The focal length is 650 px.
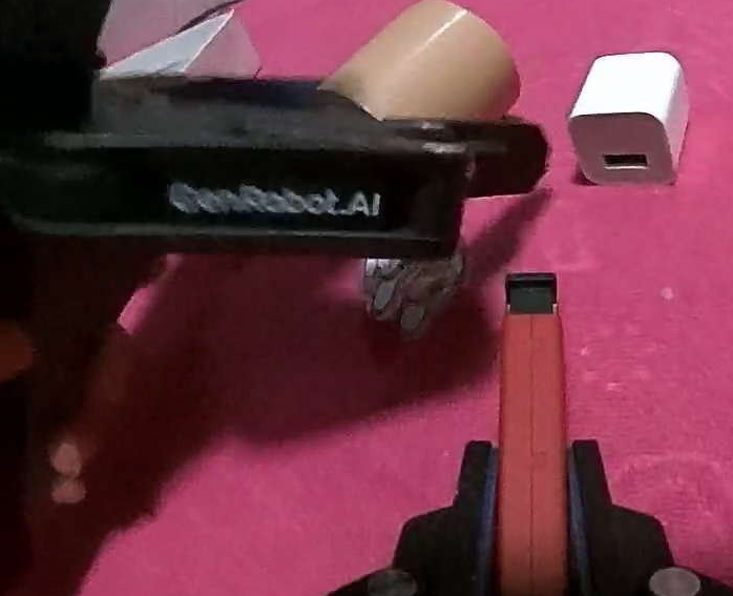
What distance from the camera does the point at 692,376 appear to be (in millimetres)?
123

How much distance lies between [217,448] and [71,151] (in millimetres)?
129

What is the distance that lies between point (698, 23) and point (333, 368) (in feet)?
0.576

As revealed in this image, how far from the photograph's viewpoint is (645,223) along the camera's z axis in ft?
0.508

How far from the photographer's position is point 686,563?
0.329ft

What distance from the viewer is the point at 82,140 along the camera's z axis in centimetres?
7.7

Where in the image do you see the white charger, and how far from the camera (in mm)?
(630, 118), 148 mm

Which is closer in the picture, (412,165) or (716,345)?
(412,165)

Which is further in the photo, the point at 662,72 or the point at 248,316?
the point at 248,316

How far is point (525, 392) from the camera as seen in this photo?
0.118 metres

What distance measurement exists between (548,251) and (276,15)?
357 millimetres

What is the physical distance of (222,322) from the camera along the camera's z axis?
226 mm

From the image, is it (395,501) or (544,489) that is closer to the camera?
(544,489)

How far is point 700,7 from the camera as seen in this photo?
20.3cm

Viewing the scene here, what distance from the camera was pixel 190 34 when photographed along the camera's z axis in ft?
1.264

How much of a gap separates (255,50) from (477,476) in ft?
1.094

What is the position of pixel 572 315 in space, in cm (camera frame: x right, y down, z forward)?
(4.9, 0.4, 15.0)

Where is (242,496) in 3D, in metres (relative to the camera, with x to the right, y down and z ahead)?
(-0.036, 0.054, 0.172)
